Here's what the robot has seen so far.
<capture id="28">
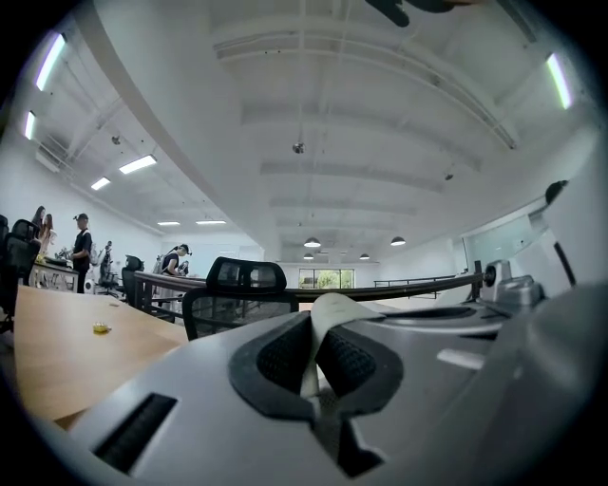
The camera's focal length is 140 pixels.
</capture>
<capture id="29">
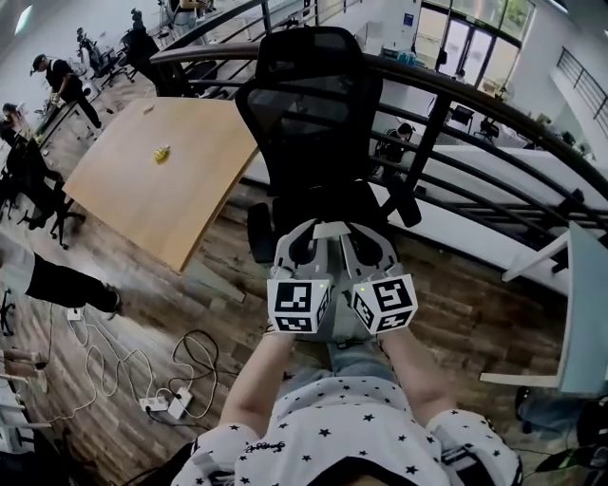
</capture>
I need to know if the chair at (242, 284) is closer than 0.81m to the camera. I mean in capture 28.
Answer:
Yes
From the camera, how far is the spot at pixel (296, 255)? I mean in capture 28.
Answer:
6.94m
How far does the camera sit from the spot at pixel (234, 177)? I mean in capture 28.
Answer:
2.31m
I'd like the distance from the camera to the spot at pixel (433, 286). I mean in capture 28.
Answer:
0.86m
